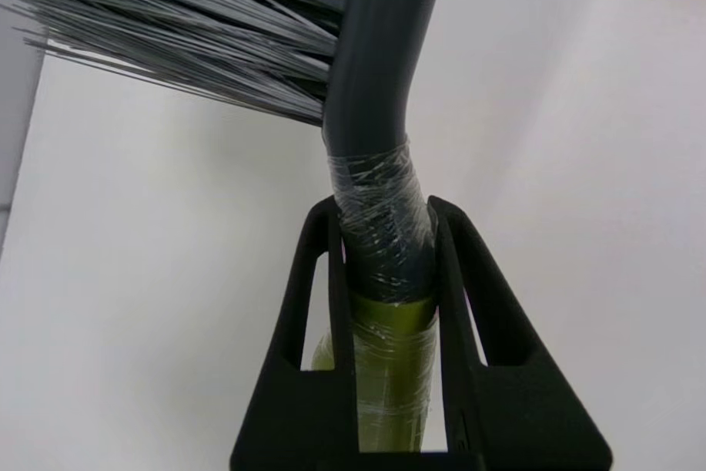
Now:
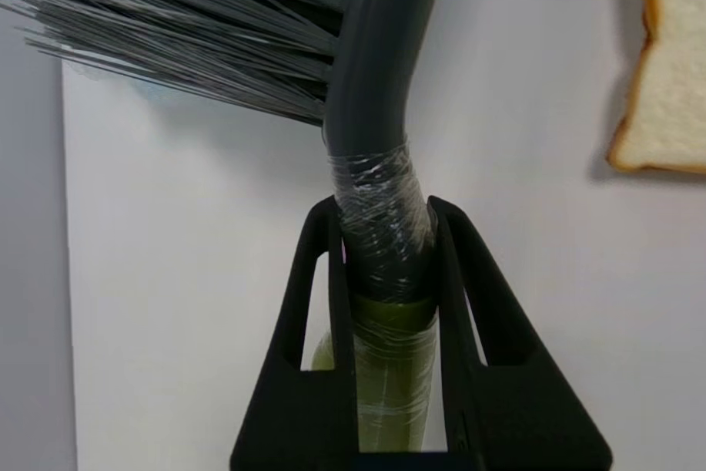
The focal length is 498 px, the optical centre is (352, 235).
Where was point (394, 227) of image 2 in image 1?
on the gripper
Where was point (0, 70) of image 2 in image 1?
out of view
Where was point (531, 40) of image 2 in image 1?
out of view
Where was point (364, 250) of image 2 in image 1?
on the gripper
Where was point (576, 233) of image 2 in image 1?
[590, 15]
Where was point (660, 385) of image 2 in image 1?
[615, 154]
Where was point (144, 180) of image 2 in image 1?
out of view
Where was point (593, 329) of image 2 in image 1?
[577, 102]
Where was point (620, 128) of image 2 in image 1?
out of view
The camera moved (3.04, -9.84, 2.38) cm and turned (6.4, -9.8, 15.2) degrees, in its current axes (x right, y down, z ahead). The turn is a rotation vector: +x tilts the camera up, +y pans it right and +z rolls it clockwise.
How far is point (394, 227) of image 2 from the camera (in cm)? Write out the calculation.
In image 1: it moves with the camera, so can't triangulate
Depth ≈ 10.1 cm
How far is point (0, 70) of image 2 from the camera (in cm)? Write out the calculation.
In image 1: out of view, so can't triangulate
Depth ≈ 28.0 cm
